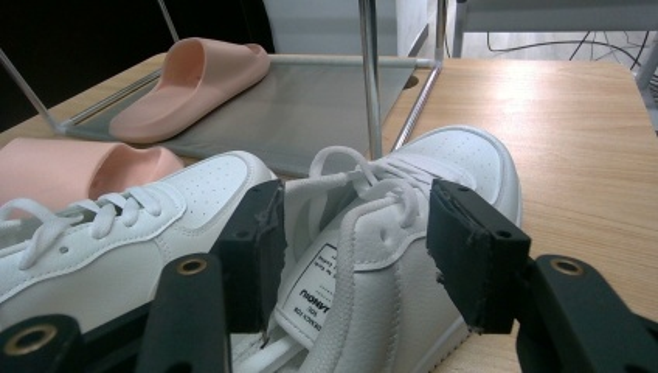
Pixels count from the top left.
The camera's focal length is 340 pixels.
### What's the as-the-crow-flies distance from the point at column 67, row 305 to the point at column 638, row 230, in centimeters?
34.0

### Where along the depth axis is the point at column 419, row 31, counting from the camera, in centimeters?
207.5

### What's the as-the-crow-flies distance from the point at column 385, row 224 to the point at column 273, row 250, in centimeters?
5.9

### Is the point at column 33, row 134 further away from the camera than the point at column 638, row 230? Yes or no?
yes

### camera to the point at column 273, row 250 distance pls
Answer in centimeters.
8.3

